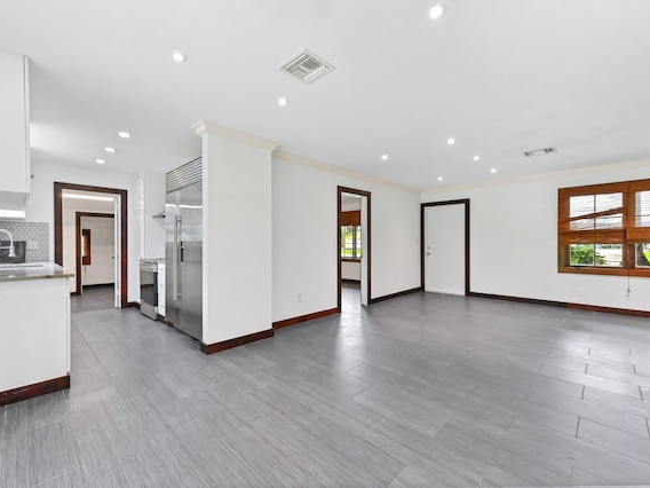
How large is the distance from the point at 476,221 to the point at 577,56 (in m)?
4.95

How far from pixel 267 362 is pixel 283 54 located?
9.28 feet

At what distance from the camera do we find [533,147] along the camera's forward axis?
4.40m

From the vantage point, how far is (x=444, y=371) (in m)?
2.97

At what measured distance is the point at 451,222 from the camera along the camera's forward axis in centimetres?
729

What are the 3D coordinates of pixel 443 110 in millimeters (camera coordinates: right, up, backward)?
(1212, 1378, -3119)

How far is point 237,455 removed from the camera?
68.5 inches

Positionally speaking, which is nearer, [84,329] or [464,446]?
[464,446]

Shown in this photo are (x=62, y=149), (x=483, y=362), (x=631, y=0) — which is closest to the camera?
(x=631, y=0)

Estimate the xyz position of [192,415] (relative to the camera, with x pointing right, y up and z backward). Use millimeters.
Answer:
(-984, -1266, -2122)

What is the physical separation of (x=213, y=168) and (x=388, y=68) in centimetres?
210

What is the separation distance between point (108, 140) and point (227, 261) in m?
2.27

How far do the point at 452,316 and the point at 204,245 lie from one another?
4.18 meters

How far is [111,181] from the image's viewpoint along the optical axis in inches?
208

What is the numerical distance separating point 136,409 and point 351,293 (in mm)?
5562

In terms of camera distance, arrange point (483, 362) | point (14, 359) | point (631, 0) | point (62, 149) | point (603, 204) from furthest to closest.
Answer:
point (603, 204) → point (62, 149) → point (483, 362) → point (14, 359) → point (631, 0)

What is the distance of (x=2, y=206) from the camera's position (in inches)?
119

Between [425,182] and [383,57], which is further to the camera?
[425,182]

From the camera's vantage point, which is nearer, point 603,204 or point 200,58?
point 200,58

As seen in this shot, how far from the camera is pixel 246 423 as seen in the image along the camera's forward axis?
6.72 ft

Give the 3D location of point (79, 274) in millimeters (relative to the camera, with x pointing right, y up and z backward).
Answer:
(-6261, -774, -7133)

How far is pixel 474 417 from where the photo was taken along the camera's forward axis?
2.20 metres

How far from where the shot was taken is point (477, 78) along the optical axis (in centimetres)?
252
